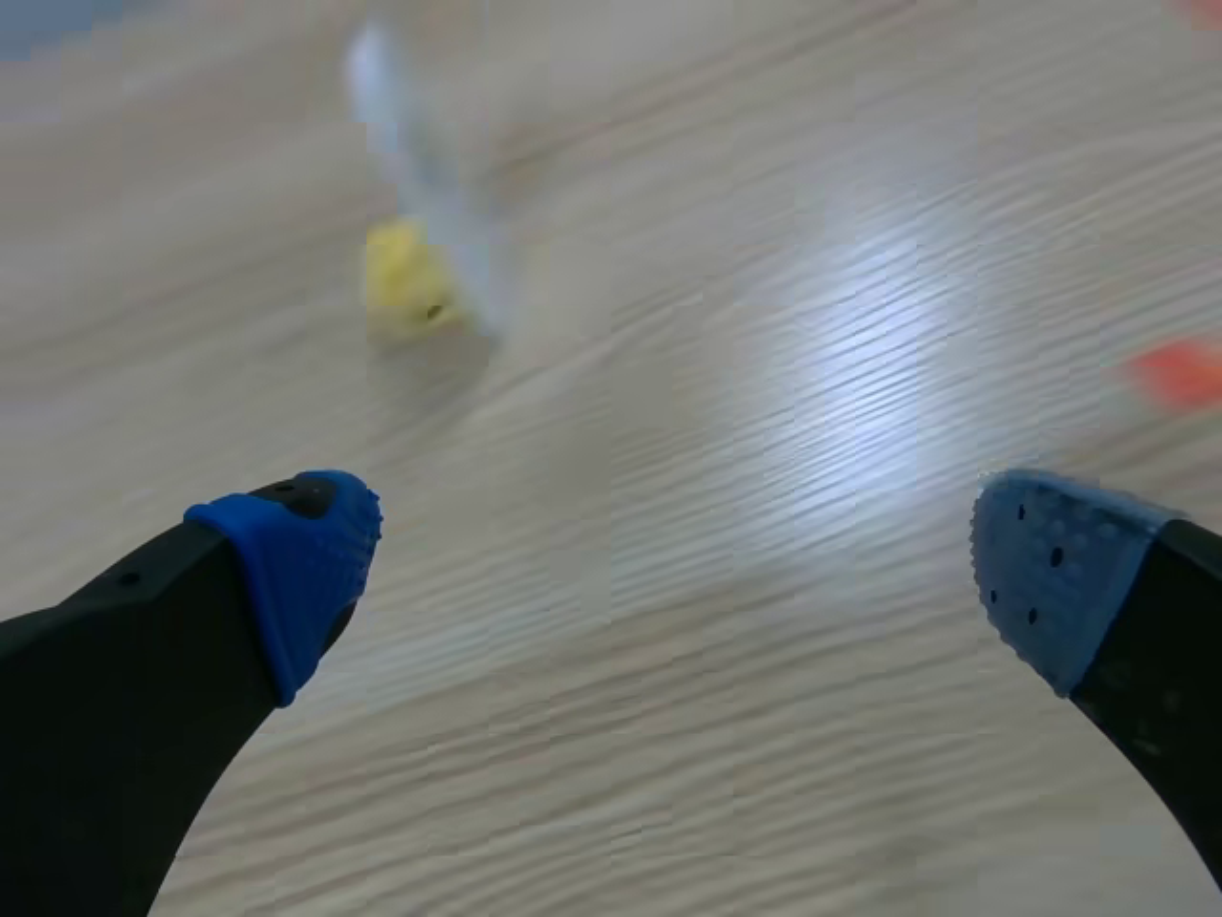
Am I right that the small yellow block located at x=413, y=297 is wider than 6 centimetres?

No.

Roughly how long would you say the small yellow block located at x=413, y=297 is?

Around 4.1 centimetres.

